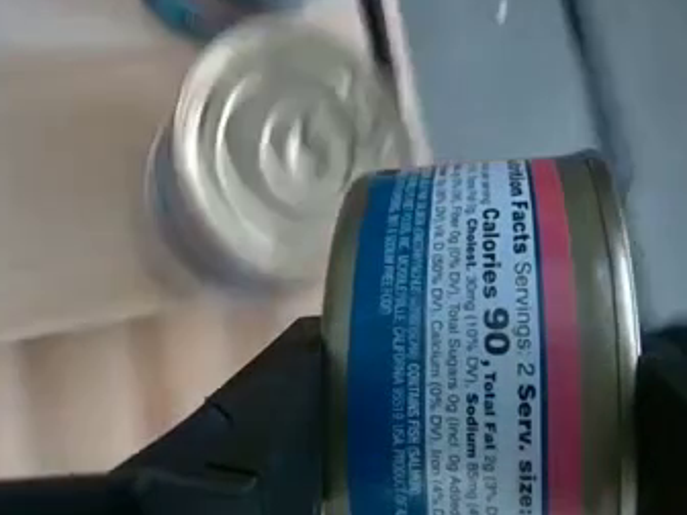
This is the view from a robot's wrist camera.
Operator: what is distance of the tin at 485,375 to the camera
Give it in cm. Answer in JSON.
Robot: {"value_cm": 8.6}
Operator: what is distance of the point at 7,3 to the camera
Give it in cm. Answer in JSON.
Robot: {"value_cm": 26.2}
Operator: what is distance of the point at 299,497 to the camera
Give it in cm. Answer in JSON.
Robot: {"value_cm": 7.6}
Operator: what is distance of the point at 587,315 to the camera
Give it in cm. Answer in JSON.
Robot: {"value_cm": 8.5}
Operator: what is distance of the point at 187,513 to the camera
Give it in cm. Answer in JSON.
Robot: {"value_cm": 4.8}
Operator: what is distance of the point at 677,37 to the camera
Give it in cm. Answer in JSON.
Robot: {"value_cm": 201.8}
